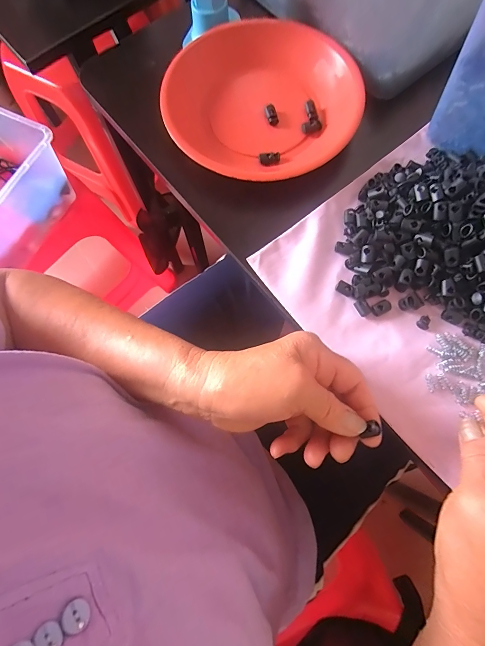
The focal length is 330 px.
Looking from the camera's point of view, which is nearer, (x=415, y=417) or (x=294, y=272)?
(x=415, y=417)

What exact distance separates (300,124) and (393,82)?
99mm

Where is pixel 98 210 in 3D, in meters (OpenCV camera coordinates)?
(-0.327, -0.255, 0.743)

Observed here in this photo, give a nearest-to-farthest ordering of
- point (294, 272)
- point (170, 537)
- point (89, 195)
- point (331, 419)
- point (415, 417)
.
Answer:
point (170, 537)
point (331, 419)
point (415, 417)
point (294, 272)
point (89, 195)

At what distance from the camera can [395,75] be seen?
0.321 m

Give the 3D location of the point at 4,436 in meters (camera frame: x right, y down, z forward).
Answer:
(-0.123, 0.059, 0.169)

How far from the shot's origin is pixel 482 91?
0.845 ft

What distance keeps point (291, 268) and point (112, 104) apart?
0.926ft

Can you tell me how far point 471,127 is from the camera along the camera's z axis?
28.4 centimetres

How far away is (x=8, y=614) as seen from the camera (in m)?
0.135

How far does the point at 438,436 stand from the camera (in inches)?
9.97

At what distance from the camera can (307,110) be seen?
33.7cm

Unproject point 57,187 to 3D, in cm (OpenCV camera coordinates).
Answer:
(-34.6, -25.3, 61.2)

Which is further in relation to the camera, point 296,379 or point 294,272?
point 294,272

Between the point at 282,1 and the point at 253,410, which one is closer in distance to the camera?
the point at 253,410

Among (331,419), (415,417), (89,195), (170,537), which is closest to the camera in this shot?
(170,537)

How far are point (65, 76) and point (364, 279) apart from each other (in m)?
0.887

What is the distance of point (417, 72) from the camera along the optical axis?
0.331 m

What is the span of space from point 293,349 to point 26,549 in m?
0.172

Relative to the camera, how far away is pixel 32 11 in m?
0.457

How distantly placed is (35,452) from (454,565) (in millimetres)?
244

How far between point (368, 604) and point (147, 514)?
1.522 ft

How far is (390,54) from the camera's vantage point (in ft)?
1.013
